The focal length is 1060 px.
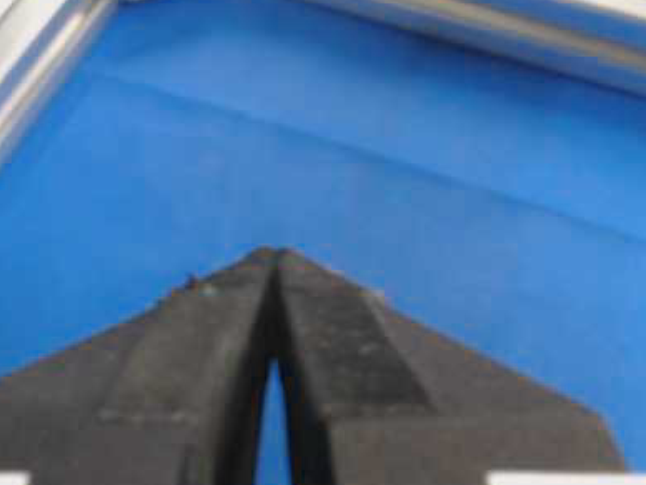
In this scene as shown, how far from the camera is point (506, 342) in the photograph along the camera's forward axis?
25.8cm

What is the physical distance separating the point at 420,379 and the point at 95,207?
197 mm

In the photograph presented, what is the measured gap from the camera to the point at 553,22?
0.31m

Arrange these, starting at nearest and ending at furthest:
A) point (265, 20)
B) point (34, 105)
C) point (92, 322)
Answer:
point (92, 322) < point (34, 105) < point (265, 20)

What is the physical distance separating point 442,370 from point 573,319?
181mm

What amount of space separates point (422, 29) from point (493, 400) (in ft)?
0.83

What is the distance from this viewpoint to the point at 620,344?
261 millimetres

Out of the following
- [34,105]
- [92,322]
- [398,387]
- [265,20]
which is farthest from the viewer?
[265,20]

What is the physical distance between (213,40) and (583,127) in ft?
0.36

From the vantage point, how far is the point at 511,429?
76mm

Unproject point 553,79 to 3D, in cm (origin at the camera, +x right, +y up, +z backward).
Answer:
(6.9, 4.9, -32.1)

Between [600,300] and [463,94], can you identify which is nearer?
[600,300]

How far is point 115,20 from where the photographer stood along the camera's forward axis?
319mm

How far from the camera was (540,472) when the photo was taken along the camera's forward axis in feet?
0.23

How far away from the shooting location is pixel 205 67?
31.0 centimetres

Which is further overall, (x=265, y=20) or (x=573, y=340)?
(x=265, y=20)

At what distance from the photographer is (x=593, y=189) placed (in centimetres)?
29.3

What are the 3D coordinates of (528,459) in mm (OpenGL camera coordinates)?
(14, -15, -73)

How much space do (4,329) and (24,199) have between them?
0.04m

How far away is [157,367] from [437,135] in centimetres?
21.9

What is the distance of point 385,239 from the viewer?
0.28 meters

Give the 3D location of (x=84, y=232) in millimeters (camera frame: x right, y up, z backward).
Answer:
(-61, 3, -266)

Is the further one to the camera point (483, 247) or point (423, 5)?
point (423, 5)
